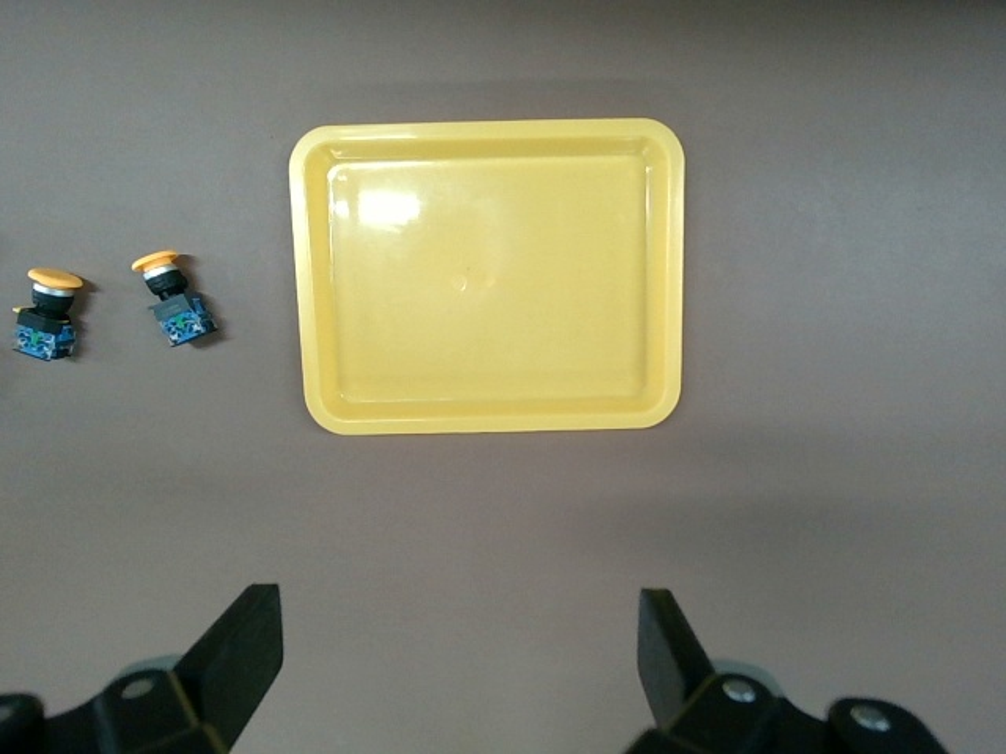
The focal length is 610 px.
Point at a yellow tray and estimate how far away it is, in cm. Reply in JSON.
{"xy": [488, 409], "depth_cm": 56.3}
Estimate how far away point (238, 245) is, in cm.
55.1
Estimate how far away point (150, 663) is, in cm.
61.0
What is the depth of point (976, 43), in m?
0.523
